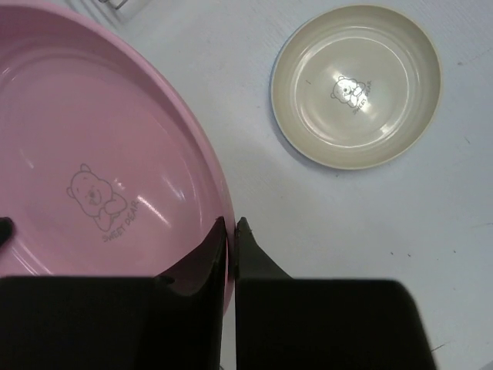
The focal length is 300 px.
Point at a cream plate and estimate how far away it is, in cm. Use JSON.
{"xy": [357, 84], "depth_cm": 39.4}
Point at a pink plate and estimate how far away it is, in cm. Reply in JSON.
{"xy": [113, 189], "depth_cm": 18.7}
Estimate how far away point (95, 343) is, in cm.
2.9
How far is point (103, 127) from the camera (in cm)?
18.0
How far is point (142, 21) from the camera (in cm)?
43.3
